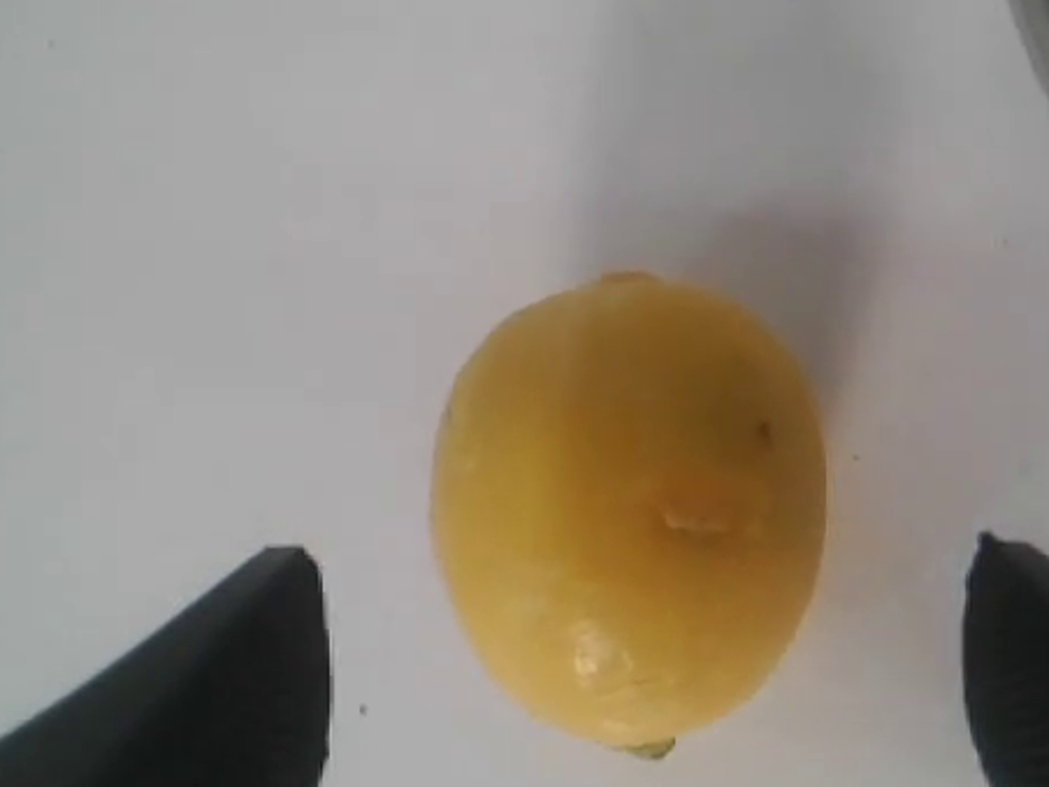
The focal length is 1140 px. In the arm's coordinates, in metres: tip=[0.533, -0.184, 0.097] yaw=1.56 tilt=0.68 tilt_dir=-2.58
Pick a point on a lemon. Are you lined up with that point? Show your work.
Lemon: at (632, 504)
Going straight down, the gripper lands at: (753, 606)
Error right in the image: about -0.012 m
Error up in the image: about 0.013 m
Image right, in the arm's axes = (cos(yaw), sin(yaw)) = (cos(1.56), sin(1.56)) = (0.011, 1.000)
Image up, in the arm's axes = (-sin(yaw), cos(yaw)) = (-1.000, 0.011)
Move = error right * image right + error up * image up = -0.012 * (0.011, 1.000) + 0.013 * (-1.000, 0.011) = (-0.013, -0.012) m
Target = tip + move = (0.533, -0.184) + (-0.013, -0.012) = (0.520, -0.196) m
Length of the move = sqrt((-0.013)^2 + (-0.012)^2) = 0.018 m
Lined up (within 0.02 m)? 0.018 < 0.02, so yes
